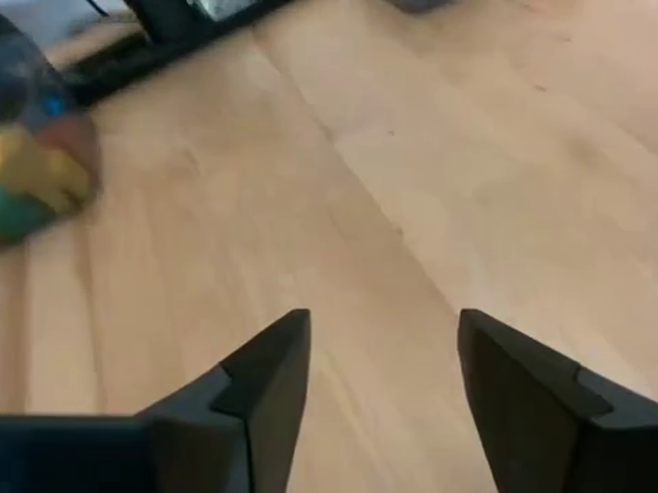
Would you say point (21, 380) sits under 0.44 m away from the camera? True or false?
True.
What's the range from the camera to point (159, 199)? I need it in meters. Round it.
About 0.33 m.
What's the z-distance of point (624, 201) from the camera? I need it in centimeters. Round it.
About 22 cm.
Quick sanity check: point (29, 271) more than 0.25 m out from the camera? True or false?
True.
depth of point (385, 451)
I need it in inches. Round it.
About 8 in.
